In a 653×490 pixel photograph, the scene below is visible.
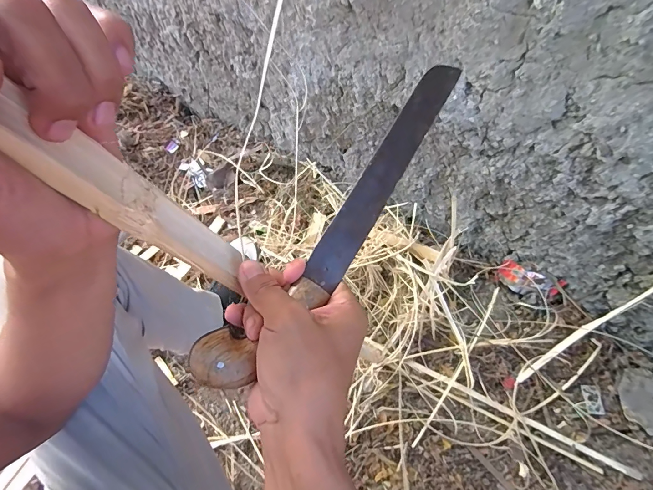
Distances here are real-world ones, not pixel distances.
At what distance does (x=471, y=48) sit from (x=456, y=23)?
0.134 ft

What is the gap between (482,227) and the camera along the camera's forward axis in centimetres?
76.2

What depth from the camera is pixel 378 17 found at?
22.45 inches

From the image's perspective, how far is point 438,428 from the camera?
674 mm

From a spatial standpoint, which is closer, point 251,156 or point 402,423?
point 402,423

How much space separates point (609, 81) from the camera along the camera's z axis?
0.457 meters

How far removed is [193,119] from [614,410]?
1.275 m

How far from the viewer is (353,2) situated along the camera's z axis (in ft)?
1.855

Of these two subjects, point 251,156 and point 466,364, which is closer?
point 466,364

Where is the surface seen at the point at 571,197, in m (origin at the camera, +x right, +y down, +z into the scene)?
(0.408, -0.078, 0.587)

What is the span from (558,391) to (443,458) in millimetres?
259

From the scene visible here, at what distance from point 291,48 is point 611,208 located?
2.101 feet

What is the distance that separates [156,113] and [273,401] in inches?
45.34

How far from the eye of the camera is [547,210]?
2.053 feet

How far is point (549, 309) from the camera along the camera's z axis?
718mm

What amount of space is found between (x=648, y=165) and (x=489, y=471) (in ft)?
1.866

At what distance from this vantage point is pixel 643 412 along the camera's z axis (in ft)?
2.111

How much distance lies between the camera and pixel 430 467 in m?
0.652

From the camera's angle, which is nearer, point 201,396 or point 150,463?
point 150,463

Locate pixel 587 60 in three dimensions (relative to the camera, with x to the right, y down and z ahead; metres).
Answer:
(0.339, -0.239, 0.458)

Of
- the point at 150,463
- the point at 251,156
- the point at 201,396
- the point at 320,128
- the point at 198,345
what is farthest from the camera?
the point at 251,156

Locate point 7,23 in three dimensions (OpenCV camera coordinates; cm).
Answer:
(-10.4, -7.2, 11.5)

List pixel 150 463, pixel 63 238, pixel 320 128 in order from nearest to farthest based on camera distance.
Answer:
pixel 63 238 < pixel 150 463 < pixel 320 128
